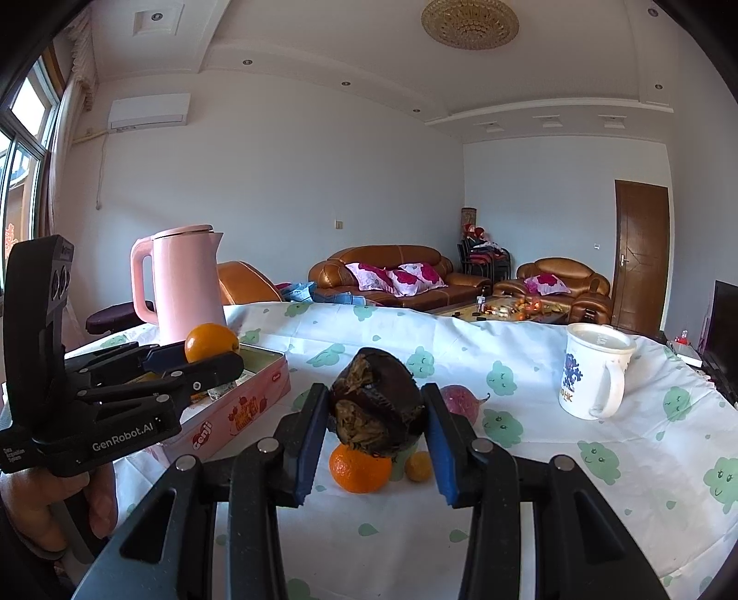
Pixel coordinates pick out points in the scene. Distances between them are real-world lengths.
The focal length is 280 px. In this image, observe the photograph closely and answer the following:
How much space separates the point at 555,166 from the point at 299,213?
3.672 m

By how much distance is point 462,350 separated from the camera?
40.5cm

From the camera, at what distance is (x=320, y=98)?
249.5cm

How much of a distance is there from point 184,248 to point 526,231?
14.439 feet

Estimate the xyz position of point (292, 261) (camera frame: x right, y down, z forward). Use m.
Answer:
(-0.812, -0.567, 2.751)

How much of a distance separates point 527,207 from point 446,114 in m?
1.848

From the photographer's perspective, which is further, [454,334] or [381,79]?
[381,79]

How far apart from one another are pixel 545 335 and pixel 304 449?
16.53 inches

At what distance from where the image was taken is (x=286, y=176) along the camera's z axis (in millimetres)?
2516

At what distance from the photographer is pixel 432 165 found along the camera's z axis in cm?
379.6

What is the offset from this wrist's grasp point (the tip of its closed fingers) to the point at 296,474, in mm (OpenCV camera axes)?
(-21, 6, -63)

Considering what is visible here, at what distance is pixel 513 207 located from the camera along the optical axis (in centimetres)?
377.0

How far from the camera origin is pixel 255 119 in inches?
84.21

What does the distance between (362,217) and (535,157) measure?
290.2cm

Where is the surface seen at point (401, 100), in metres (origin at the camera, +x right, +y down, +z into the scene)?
(0.381, -2.851, 2.907)

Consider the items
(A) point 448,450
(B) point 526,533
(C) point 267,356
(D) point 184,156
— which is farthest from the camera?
(D) point 184,156

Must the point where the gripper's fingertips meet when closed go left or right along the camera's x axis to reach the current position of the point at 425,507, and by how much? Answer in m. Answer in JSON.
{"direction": "right", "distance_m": 0.038}

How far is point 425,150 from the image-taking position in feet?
12.004

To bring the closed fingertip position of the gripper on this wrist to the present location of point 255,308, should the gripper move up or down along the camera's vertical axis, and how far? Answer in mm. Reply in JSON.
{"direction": "up", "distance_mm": 56}

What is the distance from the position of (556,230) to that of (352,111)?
3.222 metres

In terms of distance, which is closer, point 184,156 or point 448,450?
point 448,450

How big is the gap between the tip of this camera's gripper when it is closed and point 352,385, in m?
0.030

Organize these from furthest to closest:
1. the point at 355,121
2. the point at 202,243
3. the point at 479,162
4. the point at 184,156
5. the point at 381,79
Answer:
the point at 479,162
the point at 355,121
the point at 381,79
the point at 184,156
the point at 202,243

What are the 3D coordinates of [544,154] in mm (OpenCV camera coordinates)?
(2592, -2464, 3172)

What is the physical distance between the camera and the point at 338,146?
280.3 centimetres

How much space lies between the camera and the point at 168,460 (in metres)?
0.167

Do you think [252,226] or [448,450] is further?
[252,226]
